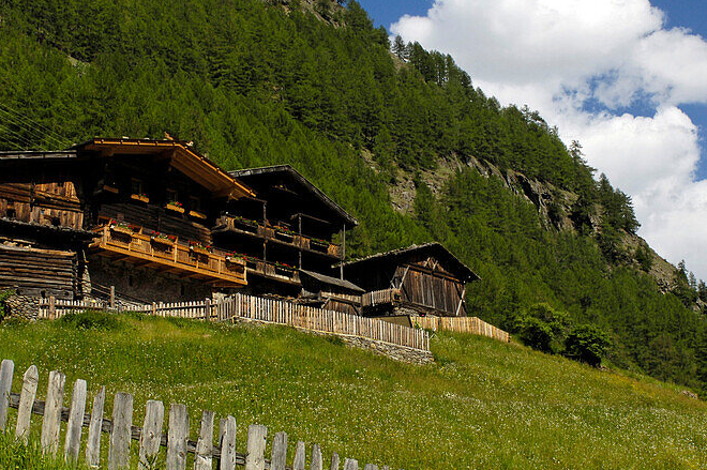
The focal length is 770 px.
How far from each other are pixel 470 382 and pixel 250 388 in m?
15.3

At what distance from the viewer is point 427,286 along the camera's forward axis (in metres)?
62.9

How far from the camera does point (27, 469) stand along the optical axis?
7516mm

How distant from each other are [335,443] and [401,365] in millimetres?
18595

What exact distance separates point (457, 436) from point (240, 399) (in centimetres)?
675

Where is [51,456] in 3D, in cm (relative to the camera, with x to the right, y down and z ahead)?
(-309, 228, 807)

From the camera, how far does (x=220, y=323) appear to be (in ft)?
115

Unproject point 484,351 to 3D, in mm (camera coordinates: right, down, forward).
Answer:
(8297, 7373, 48009)

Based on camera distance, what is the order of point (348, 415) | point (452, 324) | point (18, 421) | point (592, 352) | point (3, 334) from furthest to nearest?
point (592, 352)
point (452, 324)
point (3, 334)
point (348, 415)
point (18, 421)

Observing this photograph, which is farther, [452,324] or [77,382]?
[452,324]

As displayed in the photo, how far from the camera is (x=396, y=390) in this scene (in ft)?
98.8

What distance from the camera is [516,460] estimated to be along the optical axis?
21466mm

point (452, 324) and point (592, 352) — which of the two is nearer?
point (452, 324)

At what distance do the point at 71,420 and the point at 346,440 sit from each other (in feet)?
39.6

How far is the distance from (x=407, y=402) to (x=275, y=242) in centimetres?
2740

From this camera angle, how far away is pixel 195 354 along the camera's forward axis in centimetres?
2987

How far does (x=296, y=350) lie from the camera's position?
110 ft

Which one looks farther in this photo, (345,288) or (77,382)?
(345,288)

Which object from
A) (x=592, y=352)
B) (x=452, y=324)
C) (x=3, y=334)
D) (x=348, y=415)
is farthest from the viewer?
(x=592, y=352)

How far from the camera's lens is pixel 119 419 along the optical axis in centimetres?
868

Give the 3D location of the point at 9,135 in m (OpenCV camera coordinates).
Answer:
(-35.14, -10.18, 80.60)

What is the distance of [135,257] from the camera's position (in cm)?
4031

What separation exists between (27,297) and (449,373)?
20.2 meters
